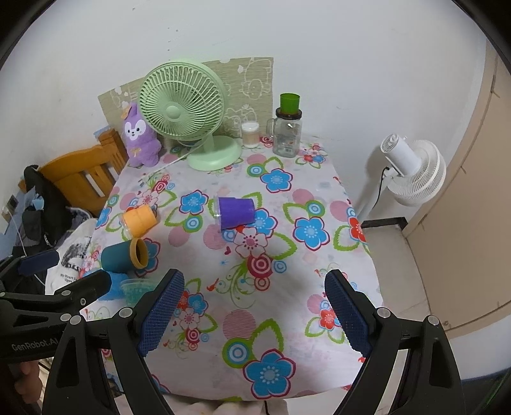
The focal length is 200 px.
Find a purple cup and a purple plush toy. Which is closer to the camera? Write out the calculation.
Purple cup: at (236, 212), depth ≈ 38.5 cm
Purple plush toy: at (142, 144), depth ≈ 52.4 cm
Comparison: 38.5 < 52.4
Answer: purple cup
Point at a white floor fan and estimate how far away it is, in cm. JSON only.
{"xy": [415, 176], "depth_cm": 52.2}
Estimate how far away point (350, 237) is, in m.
0.399
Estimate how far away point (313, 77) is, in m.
0.481
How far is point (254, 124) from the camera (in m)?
0.563
